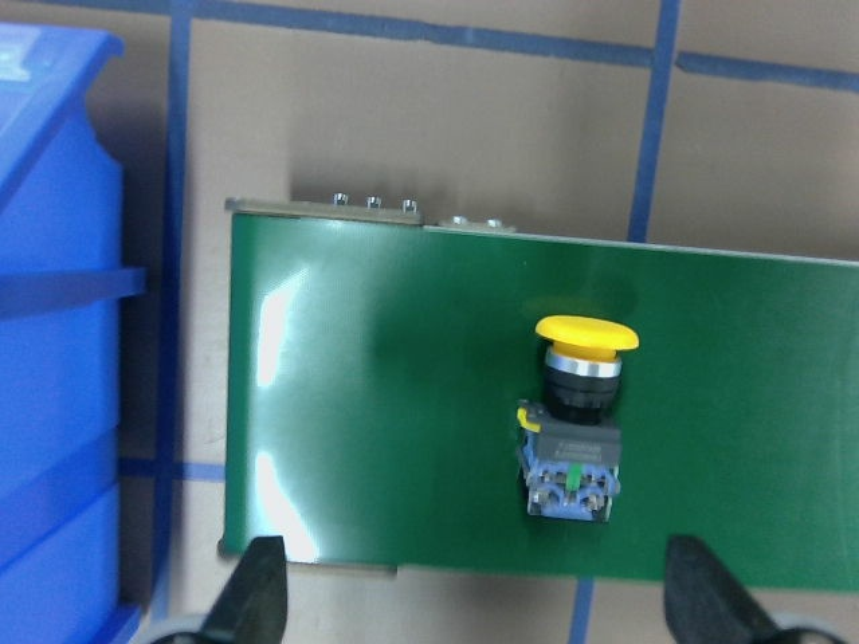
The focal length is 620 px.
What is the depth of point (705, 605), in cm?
12.3
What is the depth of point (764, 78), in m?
0.317
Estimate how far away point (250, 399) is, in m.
0.266
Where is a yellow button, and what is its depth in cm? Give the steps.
Pixel: (585, 338)
Edge pixels: (535, 330), (636, 346)
Span in the image = sqrt((636 - 535)^2 + (346 - 330)^2) = 102 px
True span: about 4.2 cm
Depth = focal length * true span / span in the image = 620 * 4.2 / 102 = 25.5 cm
